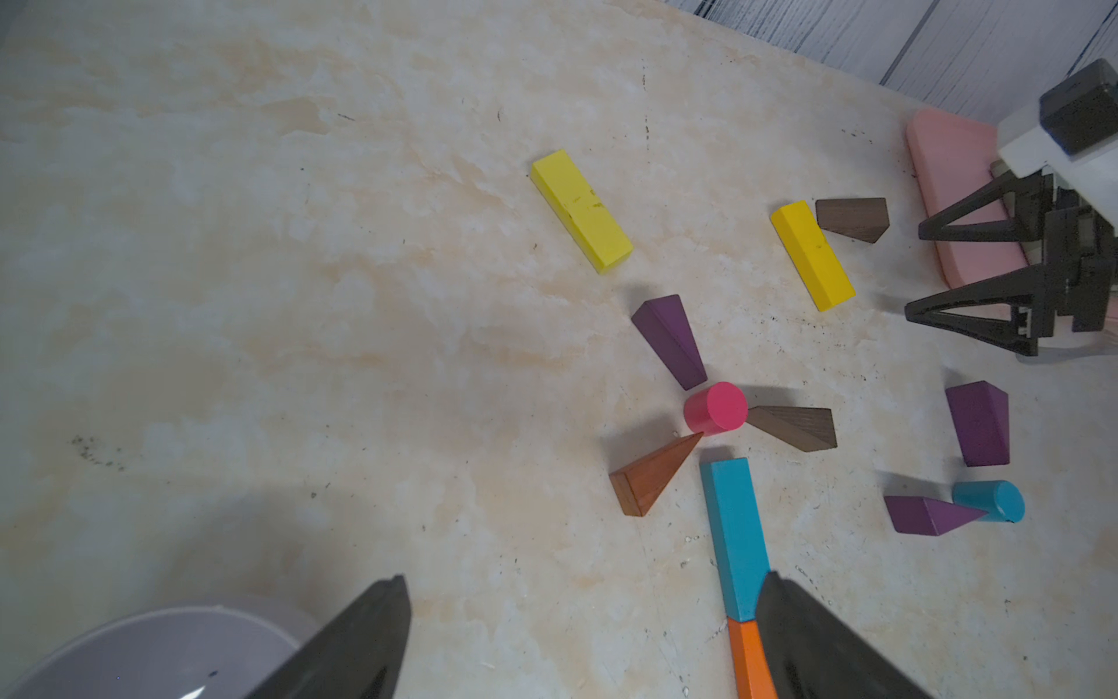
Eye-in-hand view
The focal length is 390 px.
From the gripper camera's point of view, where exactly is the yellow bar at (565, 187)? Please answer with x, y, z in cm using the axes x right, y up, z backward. [-0.5, 12.3, -28.2]
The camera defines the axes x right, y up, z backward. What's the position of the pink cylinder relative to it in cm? [9.1, -2.4, -24.9]
